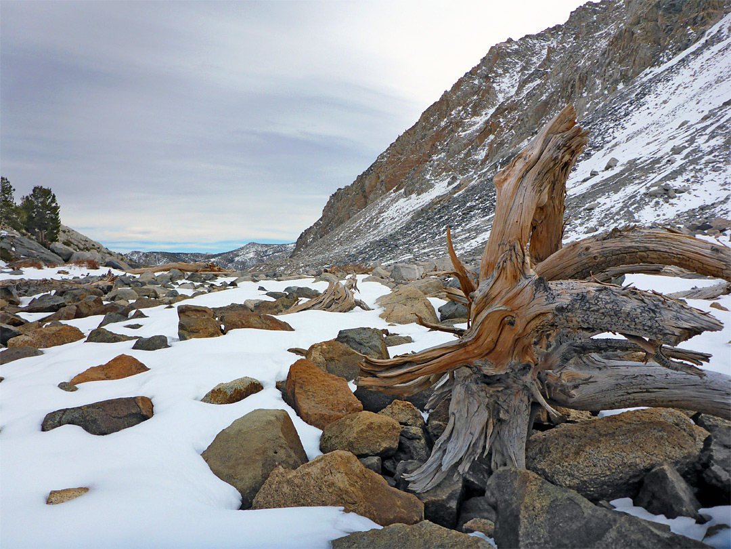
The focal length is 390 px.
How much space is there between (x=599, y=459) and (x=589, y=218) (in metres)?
17.8

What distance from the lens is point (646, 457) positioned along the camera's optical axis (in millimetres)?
2486

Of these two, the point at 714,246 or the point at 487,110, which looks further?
the point at 487,110

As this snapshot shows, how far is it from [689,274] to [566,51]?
219 ft

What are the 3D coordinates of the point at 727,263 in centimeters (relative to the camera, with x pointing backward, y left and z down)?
(-247, -228, -7)

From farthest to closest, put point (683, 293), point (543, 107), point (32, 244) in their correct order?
point (543, 107) > point (32, 244) > point (683, 293)

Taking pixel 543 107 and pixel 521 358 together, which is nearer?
pixel 521 358

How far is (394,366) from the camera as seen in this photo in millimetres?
3133

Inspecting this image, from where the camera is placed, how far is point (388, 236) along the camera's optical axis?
132 feet

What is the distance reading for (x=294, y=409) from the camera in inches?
144

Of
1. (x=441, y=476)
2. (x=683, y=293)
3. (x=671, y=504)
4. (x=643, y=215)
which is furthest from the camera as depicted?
(x=643, y=215)

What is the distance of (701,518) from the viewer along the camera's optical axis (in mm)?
2148

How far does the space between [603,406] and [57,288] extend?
1239 centimetres

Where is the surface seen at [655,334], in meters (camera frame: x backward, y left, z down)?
(-2.19, -1.62, 0.34)

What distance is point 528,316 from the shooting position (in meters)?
2.54

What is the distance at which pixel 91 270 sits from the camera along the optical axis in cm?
1625

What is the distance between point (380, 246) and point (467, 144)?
30.8 meters

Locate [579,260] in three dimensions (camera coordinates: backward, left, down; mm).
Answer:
(-2994, -1636, -106)

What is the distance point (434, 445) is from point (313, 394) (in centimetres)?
121

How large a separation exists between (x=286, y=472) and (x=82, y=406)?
70.6 inches

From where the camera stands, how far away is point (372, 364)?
10.4 feet

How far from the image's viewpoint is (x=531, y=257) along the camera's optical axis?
3.50 m

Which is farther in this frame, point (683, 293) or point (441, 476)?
point (683, 293)
